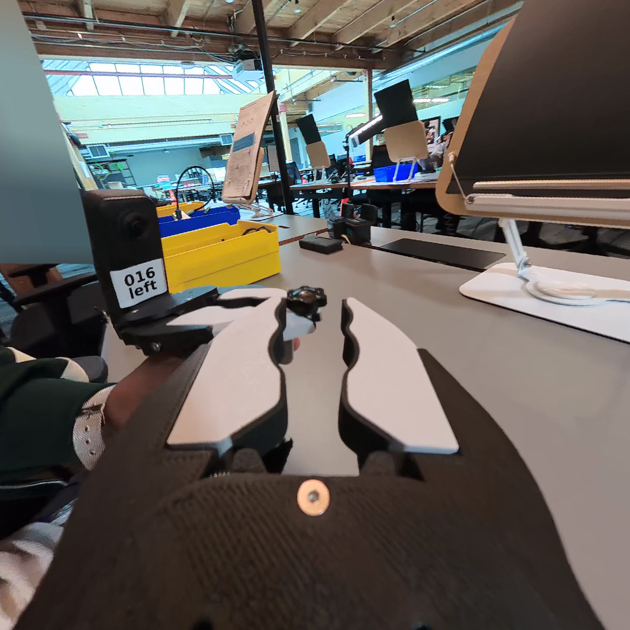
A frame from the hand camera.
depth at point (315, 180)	317.8 centimetres
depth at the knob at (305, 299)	14.4 centimetres
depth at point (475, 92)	35.3 centimetres
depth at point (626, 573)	13.9 centimetres
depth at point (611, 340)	28.7 centimetres
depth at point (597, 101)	25.2 centimetres
